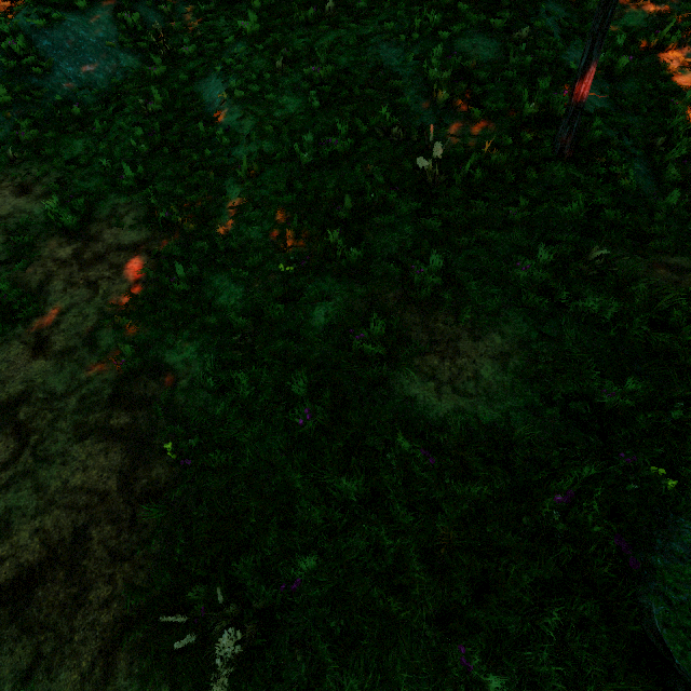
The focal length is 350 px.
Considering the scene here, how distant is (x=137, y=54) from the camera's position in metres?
9.03

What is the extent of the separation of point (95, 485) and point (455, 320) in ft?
14.3

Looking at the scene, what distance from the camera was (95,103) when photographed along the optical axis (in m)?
8.59

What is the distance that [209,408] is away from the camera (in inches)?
157

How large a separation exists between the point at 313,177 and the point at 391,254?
2.02 m

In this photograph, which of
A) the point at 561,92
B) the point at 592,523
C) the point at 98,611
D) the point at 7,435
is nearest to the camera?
the point at 592,523

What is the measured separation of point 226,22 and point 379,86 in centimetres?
597

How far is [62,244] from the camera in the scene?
238 inches

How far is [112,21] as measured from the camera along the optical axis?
912 cm

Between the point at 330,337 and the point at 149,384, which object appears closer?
the point at 330,337

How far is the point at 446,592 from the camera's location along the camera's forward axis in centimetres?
269

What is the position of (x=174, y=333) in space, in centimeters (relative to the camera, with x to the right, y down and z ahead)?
(-234, -17, 473)

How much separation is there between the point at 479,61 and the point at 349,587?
819 cm

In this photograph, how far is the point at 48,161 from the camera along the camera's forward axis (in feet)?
24.4

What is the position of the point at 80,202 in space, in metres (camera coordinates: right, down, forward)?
(-4.98, -2.69, 6.49)

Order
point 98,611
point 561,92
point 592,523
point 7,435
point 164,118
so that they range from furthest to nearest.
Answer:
point 164,118, point 561,92, point 7,435, point 98,611, point 592,523

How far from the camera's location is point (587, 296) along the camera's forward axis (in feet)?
11.8

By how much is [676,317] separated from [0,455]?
23.7ft

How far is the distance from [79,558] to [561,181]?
7.09 metres

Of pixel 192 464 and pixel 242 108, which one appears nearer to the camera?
pixel 192 464

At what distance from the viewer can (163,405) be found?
417cm

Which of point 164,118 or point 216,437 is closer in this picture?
point 216,437

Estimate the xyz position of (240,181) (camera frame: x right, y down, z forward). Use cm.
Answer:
(-175, -272, 575)
